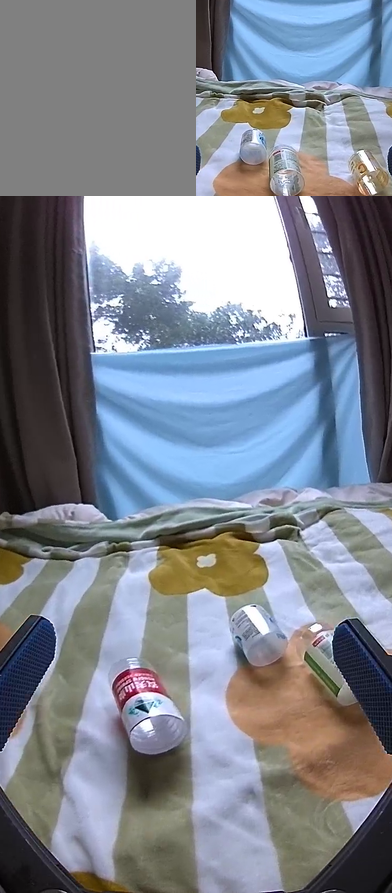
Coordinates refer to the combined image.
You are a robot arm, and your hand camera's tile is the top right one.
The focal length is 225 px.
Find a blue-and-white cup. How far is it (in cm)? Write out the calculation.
Location: (253, 146)
Edges: (239, 146), (266, 146)
Span in the image = 266 - 239 = 27 px
True span ≈ 5.9 cm
Distance from the camera = focal length × true span / span in the image = 225 × 5.9 / 27 = 49.2 cm
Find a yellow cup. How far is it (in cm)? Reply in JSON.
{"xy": [366, 173], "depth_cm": 35.7}
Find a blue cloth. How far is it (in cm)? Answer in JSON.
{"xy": [310, 36], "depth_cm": 131.4}
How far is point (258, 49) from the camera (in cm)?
135.9
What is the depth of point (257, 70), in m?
1.383
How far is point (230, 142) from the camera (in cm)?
57.4
